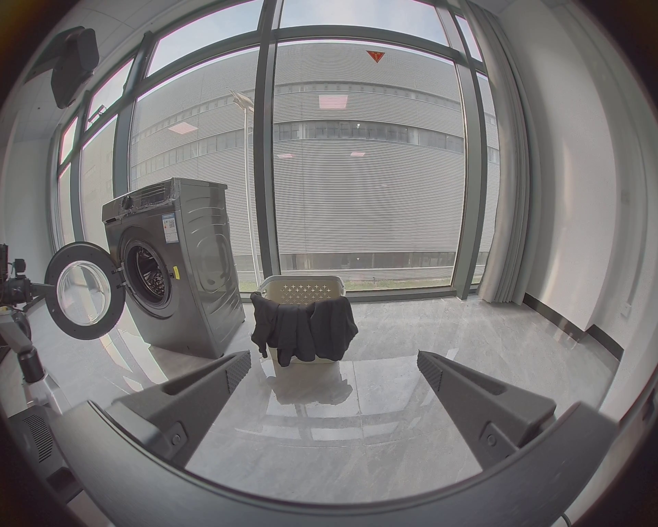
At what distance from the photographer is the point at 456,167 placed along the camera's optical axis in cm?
105.3

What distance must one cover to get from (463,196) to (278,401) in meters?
1.704

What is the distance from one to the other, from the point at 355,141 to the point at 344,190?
337 mm

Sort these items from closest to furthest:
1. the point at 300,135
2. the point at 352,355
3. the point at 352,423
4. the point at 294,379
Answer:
the point at 352,423 < the point at 294,379 < the point at 352,355 < the point at 300,135

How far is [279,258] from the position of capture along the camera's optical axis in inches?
49.14

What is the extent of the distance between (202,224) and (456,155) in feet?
5.432

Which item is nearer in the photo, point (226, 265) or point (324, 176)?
point (226, 265)

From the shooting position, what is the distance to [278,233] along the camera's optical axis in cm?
119.9

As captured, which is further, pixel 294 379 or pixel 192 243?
pixel 294 379

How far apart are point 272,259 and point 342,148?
85.0cm

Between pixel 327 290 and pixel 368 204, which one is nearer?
pixel 327 290

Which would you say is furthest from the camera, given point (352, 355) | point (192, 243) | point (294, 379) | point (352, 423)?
point (352, 355)

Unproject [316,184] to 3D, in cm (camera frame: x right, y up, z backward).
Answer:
(-8.5, 51.6, -109.8)

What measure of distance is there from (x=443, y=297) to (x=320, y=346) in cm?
116.1

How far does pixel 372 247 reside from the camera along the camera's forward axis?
124.1cm

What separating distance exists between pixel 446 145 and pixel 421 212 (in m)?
0.550

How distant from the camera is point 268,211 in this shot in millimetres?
1031

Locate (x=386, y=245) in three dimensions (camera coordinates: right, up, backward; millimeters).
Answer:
(410, 132, -1238)

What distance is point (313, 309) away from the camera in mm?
640

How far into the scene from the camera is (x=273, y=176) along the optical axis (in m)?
1.070

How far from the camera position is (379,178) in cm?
109.1

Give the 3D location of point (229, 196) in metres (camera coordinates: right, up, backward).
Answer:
(-0.692, 0.463, -1.094)

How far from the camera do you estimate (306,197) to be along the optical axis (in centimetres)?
112.4
